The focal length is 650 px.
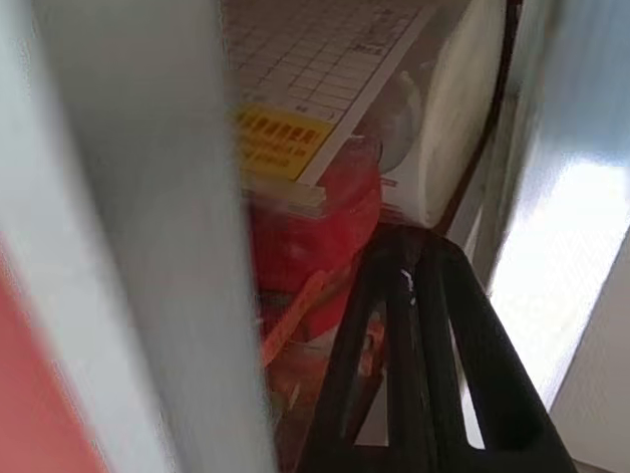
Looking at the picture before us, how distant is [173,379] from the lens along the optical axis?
0.16 metres

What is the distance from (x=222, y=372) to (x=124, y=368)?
3.2cm

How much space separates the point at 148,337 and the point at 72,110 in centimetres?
5.5

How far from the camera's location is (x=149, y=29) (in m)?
0.12

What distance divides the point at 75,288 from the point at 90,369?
0.091 ft

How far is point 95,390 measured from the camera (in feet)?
0.51

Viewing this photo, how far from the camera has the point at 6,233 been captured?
0.13 meters

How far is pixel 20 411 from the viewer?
181mm

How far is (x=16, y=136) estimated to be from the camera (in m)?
0.11

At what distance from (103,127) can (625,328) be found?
3.136 ft

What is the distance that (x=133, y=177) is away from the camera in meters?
0.12

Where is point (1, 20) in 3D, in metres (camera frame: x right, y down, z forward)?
(-0.045, -0.031, 0.098)

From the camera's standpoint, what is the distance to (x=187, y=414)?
6.52 inches

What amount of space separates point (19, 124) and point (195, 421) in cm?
9.1

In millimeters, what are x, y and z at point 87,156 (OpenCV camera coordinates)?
(-38, -13, 114)

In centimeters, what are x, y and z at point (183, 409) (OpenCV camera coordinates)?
(-3.3, 4.4, 16.3)

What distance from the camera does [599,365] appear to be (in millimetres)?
979
